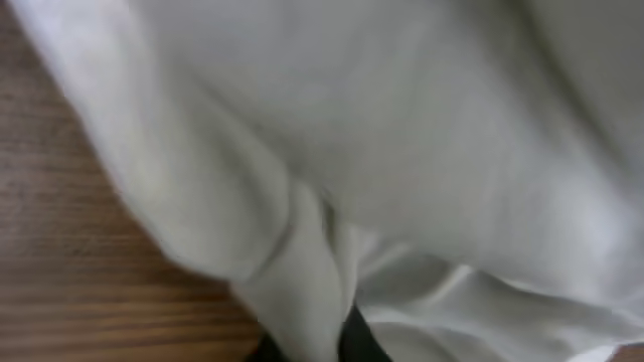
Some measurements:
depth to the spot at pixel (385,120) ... 8cm
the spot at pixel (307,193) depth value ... 8cm
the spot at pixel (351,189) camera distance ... 9cm
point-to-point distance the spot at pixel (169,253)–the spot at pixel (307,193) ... 4cm
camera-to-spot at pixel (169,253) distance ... 8cm
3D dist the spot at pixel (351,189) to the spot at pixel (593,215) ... 10cm
